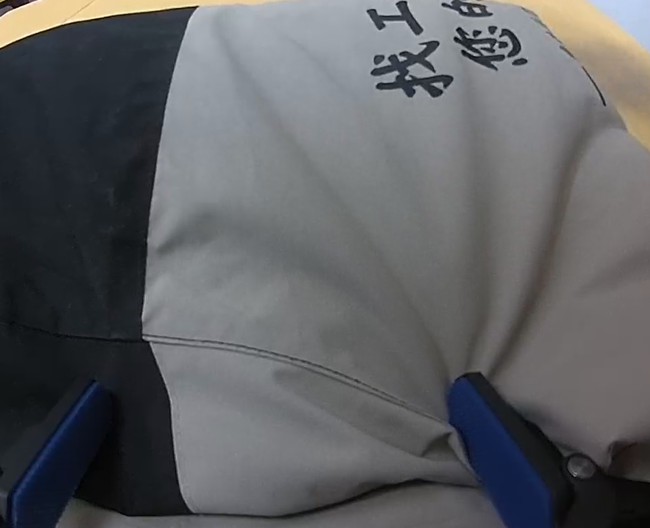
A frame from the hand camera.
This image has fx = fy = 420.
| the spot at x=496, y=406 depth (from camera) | 0.089 m |
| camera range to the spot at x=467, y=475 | 0.093 m |
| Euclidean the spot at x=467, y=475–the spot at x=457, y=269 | 0.055 m |
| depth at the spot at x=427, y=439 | 0.097 m |
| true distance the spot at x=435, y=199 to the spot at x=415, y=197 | 0.006 m |
